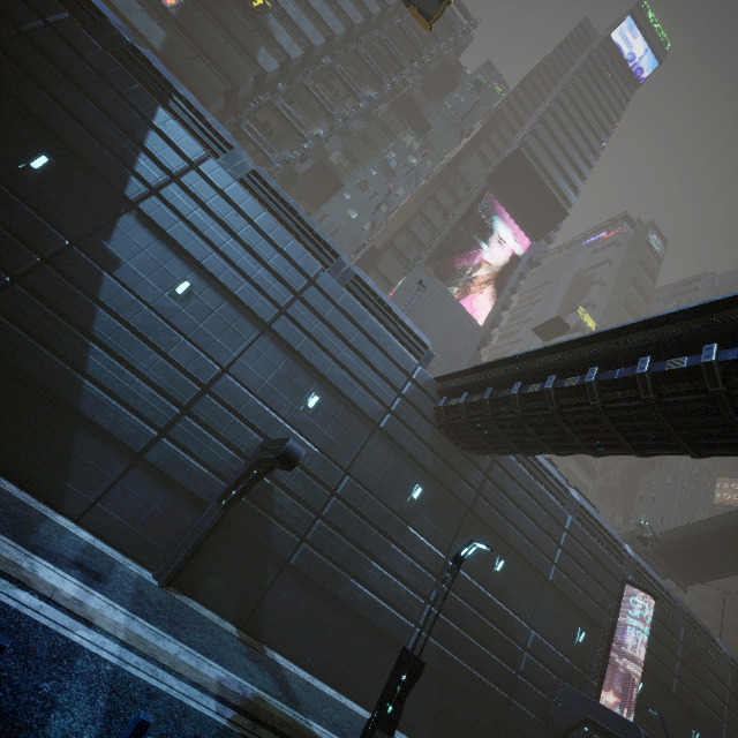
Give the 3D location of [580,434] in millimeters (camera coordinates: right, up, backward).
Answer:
(6635, -2043, -11570)

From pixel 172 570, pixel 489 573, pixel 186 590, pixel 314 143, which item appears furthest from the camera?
pixel 314 143

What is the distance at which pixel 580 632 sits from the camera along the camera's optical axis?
18.7m

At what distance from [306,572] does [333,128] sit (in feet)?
111

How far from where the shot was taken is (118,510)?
10977 millimetres

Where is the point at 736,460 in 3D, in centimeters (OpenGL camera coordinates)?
(7266, -1814, -7300)

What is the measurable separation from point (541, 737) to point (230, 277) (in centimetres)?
2352

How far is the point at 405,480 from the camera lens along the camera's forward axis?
15.7m

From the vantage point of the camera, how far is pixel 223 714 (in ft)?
21.8

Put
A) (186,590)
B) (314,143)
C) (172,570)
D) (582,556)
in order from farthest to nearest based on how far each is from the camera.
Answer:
1. (314,143)
2. (582,556)
3. (186,590)
4. (172,570)

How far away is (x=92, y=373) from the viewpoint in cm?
1115

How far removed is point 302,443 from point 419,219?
32.3 m

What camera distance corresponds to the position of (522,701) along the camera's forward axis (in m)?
16.1

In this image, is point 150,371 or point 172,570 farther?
point 150,371

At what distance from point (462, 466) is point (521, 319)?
6501 cm

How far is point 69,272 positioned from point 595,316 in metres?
67.8

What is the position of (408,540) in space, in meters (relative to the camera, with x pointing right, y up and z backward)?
(1.62, -6.98, -15.04)

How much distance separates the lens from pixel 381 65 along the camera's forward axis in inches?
1501

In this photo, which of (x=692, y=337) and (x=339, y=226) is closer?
(x=692, y=337)

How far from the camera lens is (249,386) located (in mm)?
13445

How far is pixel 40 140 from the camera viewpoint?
1186cm

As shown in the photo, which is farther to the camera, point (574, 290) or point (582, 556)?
point (574, 290)

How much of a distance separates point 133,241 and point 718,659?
135ft
